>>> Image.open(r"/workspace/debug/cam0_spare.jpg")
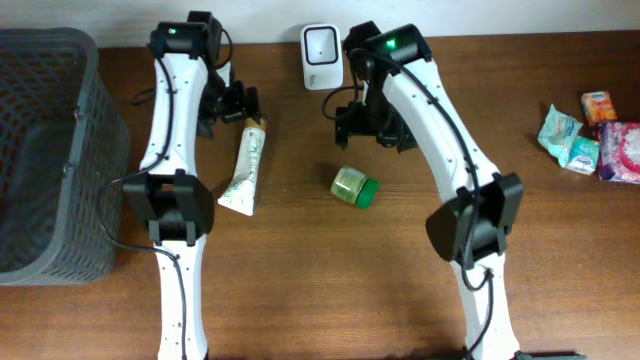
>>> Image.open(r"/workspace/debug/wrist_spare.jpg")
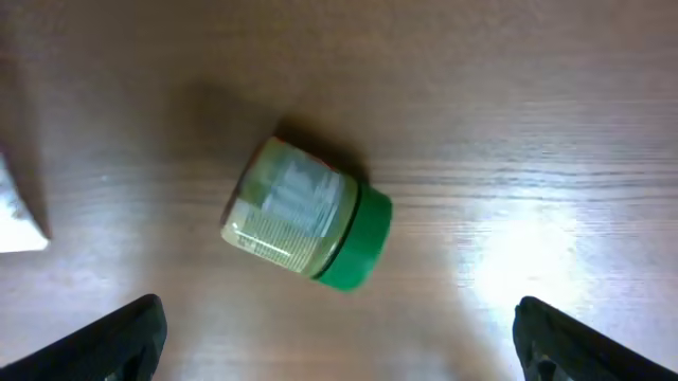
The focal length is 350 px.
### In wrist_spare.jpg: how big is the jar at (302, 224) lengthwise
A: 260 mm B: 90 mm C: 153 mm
B

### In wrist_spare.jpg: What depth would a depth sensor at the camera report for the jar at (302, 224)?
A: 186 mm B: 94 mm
A

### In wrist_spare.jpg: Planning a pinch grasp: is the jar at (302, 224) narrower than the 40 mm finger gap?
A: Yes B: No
B

